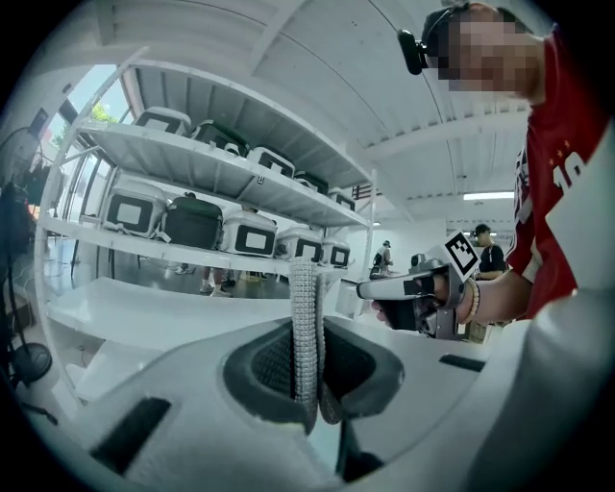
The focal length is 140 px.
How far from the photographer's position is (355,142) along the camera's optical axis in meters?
1.945

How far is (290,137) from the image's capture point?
2.877ft

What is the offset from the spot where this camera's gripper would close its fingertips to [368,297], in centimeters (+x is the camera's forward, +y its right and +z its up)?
(7.6, 7.8, -2.3)

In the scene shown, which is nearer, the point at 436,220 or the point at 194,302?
the point at 194,302

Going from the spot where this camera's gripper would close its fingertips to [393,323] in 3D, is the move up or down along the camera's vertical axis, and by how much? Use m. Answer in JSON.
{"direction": "down", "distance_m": 0.073}

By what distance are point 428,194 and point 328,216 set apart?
327.5cm

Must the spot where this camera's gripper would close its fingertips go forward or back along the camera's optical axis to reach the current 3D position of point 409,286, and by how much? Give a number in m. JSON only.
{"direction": "forward", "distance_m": 0.051}

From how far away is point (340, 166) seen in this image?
1.114 m

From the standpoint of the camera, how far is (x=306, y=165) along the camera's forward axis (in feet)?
3.951

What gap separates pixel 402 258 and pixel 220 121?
16.491ft

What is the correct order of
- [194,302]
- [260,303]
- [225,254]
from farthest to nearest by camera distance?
[260,303], [194,302], [225,254]

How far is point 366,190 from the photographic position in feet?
14.880

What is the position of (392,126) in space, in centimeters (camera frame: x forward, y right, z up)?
(149.7, 117.9, 160.6)

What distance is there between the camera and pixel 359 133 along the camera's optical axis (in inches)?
70.60

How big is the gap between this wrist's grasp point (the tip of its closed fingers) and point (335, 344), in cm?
3.7

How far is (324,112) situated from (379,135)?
87.9 centimetres

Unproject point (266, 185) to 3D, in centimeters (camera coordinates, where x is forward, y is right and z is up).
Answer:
(76.1, -22.3, 31.7)

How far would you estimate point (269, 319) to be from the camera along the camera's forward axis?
873 millimetres

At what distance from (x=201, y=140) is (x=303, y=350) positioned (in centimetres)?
84.1

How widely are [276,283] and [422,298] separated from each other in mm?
3942

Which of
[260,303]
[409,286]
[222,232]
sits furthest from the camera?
[260,303]

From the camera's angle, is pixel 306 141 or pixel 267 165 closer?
pixel 267 165

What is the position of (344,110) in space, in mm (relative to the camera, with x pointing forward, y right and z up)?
(1457, 490, 1728)

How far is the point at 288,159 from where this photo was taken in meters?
0.887

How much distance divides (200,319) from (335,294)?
1354 mm

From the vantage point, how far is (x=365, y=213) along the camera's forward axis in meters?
4.554

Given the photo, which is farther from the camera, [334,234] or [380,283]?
[334,234]
